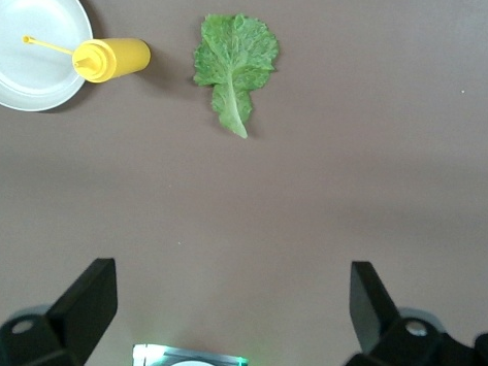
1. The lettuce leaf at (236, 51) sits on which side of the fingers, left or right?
Left
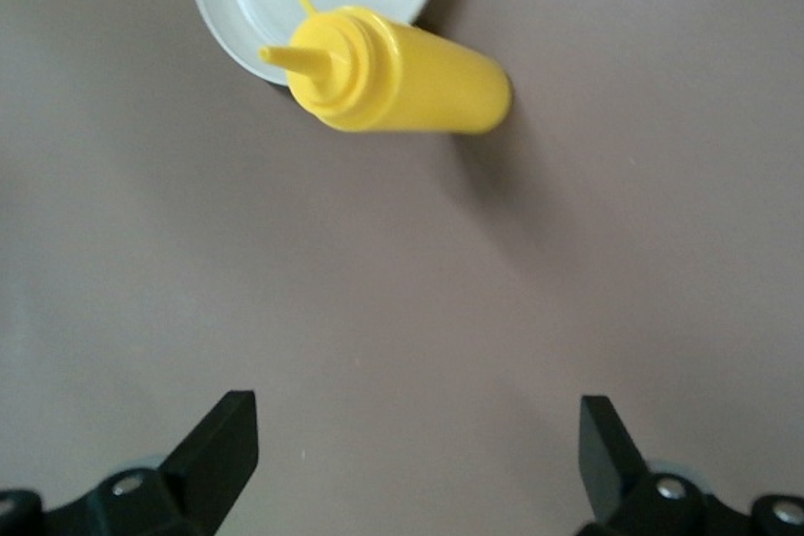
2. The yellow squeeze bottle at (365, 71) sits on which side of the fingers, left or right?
Left
